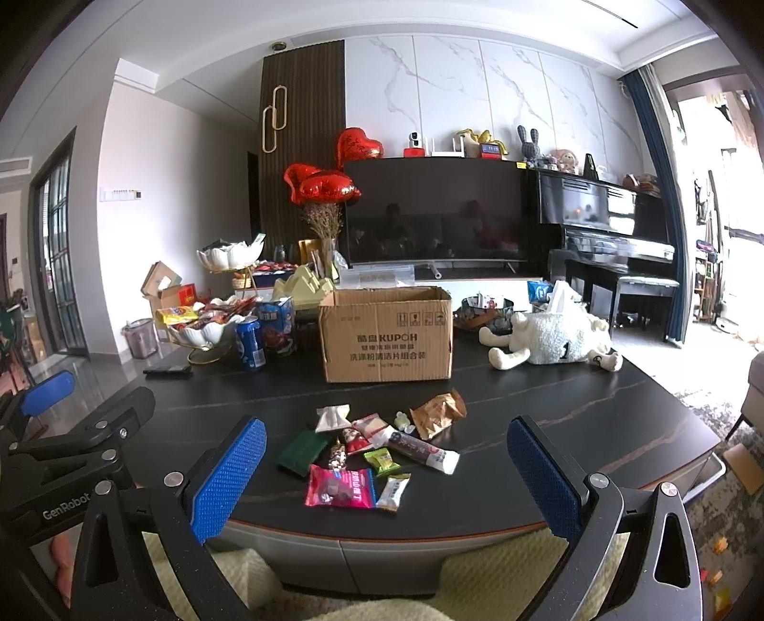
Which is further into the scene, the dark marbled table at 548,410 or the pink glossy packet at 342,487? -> My answer is the dark marbled table.
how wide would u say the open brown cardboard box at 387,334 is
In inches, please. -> 9.1 in or so.
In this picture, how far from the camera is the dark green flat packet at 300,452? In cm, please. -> It's about 36.1 cm away.
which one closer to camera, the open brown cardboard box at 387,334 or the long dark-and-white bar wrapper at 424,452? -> The nearer one is the long dark-and-white bar wrapper.
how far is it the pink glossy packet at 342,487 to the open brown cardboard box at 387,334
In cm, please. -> Approximately 27.7 cm.
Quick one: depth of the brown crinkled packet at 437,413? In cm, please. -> Roughly 39.8 cm.
